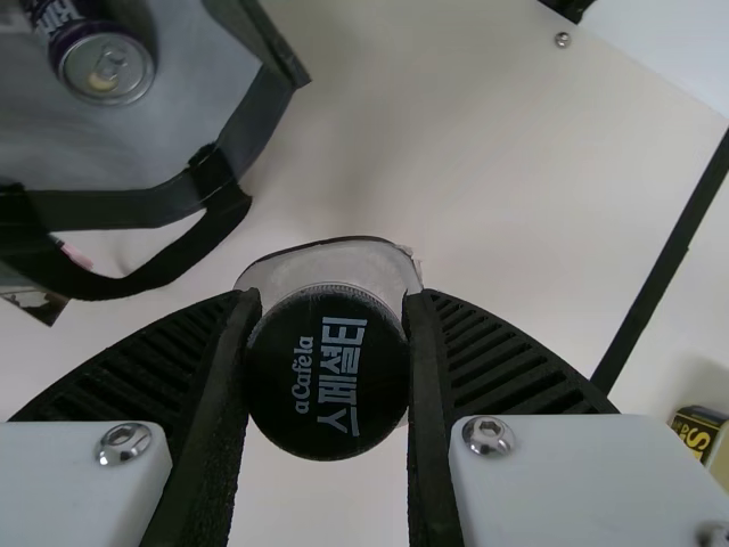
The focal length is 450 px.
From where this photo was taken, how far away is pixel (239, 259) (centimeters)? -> 35.1 centimeters
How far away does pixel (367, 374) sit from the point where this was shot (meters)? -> 0.099 meters
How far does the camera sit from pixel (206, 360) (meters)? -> 0.089 meters
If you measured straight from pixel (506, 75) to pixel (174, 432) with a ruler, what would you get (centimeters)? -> 38.4 centimeters
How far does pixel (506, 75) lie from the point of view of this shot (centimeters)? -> 37.0 centimeters
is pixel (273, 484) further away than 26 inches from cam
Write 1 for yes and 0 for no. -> 0
